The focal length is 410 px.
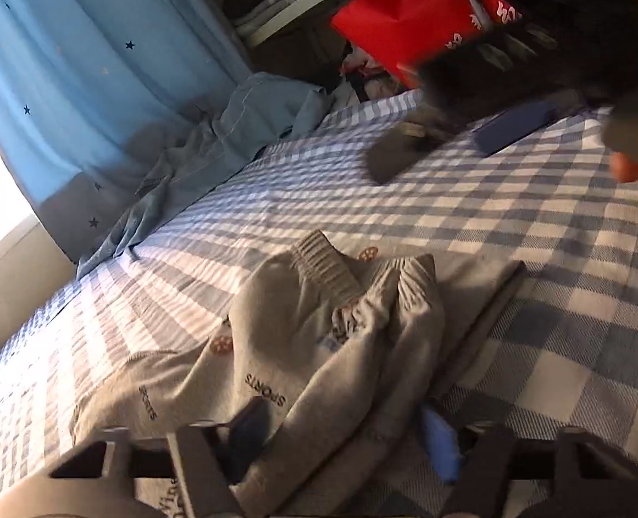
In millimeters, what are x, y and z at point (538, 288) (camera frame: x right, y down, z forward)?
(121, 14, 202)

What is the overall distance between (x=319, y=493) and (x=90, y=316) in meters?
0.660

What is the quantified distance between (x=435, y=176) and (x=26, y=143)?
1383 mm

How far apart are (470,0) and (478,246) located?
460 millimetres

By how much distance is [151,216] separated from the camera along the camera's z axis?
1.050 m

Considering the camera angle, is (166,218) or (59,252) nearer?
(166,218)

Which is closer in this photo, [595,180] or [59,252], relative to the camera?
[595,180]

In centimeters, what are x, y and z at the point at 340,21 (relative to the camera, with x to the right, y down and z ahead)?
(3.5, -45.8, 68.6)

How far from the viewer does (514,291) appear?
0.687ft

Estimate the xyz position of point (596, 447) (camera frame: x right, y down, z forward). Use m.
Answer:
(0.064, 0.042, 0.070)

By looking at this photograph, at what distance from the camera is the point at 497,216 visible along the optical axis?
0.282 m

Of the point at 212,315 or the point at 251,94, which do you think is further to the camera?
the point at 251,94

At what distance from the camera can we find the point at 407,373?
16.2cm

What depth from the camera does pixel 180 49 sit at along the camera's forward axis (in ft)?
4.363

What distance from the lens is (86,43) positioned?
45.29 inches

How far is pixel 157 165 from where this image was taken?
1.289 meters

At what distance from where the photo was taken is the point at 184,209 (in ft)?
3.570

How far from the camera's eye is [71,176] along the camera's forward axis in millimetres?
1220

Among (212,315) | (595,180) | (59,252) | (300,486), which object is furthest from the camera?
(59,252)

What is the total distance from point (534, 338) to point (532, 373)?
22 millimetres

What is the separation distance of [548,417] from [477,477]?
9.6 centimetres

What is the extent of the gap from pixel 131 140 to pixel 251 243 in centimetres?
109.3

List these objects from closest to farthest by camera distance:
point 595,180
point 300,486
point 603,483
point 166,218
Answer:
point 603,483 < point 300,486 < point 595,180 < point 166,218
